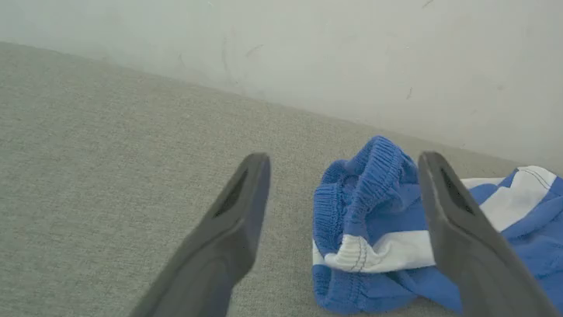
point-to-point distance point x=289, y=243–point x=290, y=34 (mm): 317
camera-to-point x=89, y=97 distance (mm): 361
d(point x=89, y=97, point x=210, y=263) (mm): 330
spatial distance point x=73, y=68 to point x=3, y=162 (mm): 146
depth to point x=210, y=263 (mm): 77
